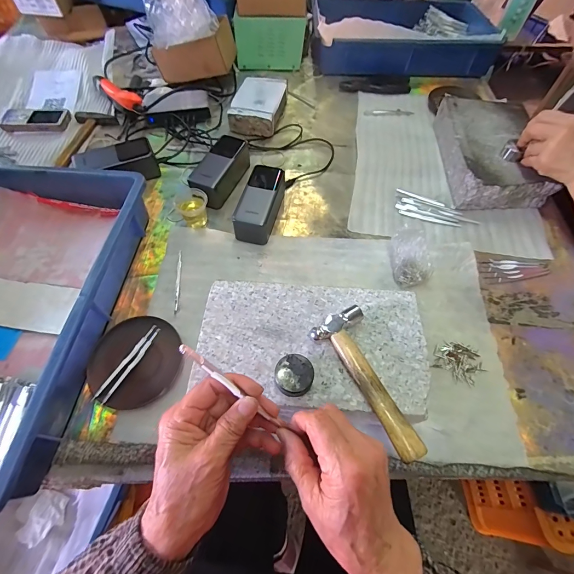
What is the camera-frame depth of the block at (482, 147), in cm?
58.4
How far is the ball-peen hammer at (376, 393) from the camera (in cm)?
32.2
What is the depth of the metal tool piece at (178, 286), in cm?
46.2
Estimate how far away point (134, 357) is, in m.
0.393
